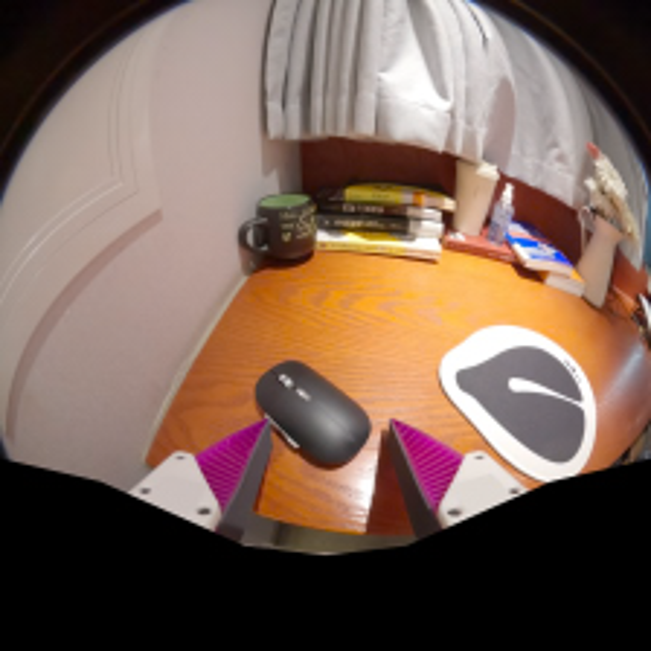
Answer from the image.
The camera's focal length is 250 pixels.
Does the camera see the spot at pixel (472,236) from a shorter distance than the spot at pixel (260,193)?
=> No
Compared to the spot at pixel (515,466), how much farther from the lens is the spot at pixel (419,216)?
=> About 24.3 centimeters
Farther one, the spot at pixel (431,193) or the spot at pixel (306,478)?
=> The spot at pixel (431,193)
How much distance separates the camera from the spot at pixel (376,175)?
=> About 50.5 centimeters
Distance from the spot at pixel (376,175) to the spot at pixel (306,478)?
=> About 58.3 centimeters
